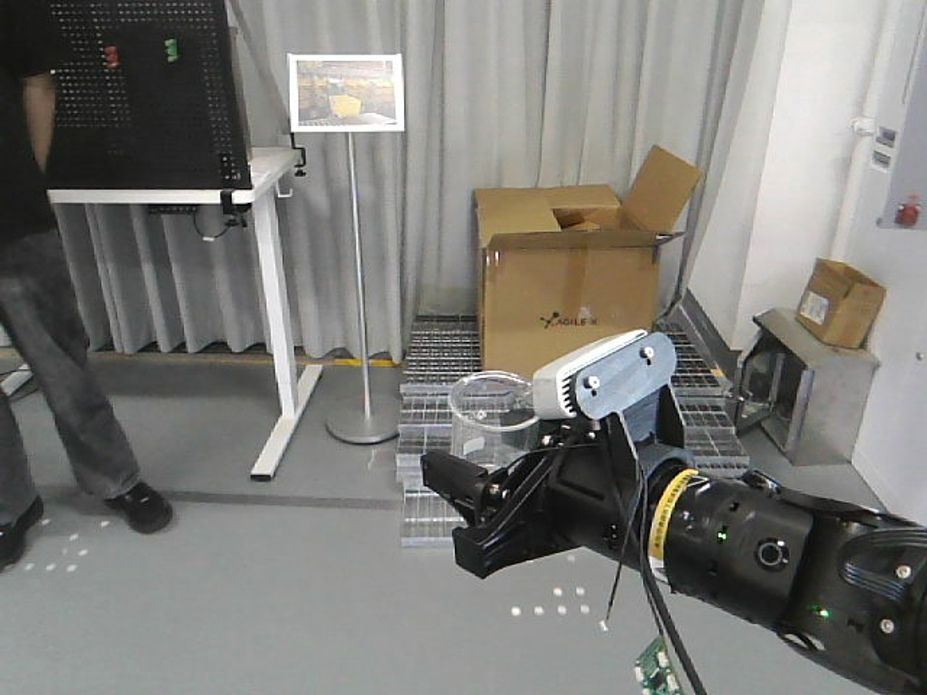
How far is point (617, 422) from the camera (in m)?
0.331
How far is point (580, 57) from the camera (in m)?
2.442
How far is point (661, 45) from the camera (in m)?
2.287
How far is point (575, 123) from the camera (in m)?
2.542
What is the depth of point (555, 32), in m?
2.315
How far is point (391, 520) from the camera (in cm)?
197.3
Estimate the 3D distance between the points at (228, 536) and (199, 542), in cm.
7.5
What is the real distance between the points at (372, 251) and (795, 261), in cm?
152.1
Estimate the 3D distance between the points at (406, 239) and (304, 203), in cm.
38.0
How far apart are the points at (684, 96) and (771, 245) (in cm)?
60.3
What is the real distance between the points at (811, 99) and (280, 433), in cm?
201.2
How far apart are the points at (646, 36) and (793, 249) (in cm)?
88.9
